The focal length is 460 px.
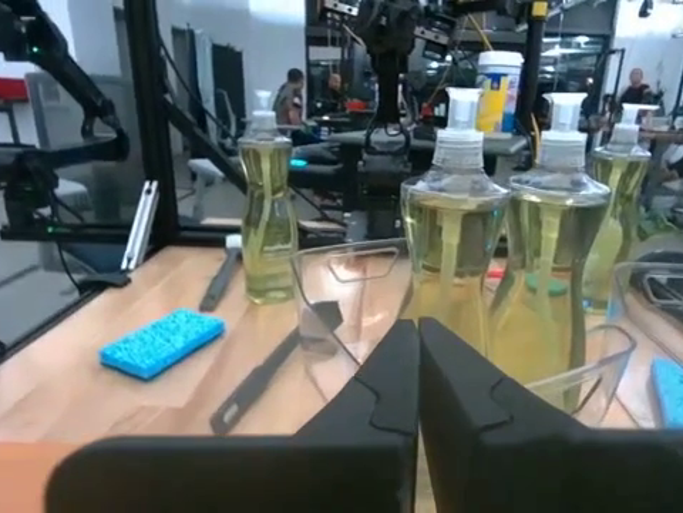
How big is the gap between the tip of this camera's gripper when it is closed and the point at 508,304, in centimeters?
20.2

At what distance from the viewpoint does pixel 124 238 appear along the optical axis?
808 millimetres

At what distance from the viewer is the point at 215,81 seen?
5.87 meters

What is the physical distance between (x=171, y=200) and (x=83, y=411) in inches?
17.90

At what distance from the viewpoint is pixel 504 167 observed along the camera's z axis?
1.08 m

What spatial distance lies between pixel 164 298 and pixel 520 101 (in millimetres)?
1141

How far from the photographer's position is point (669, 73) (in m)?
4.63

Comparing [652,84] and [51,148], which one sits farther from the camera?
[652,84]

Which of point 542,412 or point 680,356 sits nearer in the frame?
point 542,412

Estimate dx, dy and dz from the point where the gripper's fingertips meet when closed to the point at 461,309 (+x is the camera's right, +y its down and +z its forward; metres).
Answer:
(0.053, 0.012, 0.159)

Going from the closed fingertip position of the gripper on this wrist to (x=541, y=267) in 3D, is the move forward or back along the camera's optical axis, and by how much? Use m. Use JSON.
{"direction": "forward", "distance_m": 0.165}

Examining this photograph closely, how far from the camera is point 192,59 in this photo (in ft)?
19.05

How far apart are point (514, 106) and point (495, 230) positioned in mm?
1071

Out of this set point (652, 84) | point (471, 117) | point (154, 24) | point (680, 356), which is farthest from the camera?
point (652, 84)

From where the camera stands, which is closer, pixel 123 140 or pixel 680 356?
pixel 680 356

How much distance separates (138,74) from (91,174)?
1.29 m

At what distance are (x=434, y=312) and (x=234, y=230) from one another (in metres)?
0.62

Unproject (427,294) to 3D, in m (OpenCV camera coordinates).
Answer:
(0.051, 0.022, 0.270)

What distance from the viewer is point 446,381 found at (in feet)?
0.24

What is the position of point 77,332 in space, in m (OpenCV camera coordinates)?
(-0.282, 0.082, 0.512)

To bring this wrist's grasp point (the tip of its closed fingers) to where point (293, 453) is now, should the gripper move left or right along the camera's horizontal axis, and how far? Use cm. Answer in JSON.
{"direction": "left", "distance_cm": 2.2}

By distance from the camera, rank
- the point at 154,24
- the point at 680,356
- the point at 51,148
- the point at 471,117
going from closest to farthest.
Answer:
the point at 471,117 → the point at 680,356 → the point at 154,24 → the point at 51,148

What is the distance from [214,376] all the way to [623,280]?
484 millimetres

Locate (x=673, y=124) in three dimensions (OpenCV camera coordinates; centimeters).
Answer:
(356.3, -141.1, 466.5)

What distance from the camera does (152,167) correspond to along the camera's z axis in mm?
755

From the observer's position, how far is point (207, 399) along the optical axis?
0.40 m

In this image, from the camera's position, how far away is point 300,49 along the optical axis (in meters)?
5.03
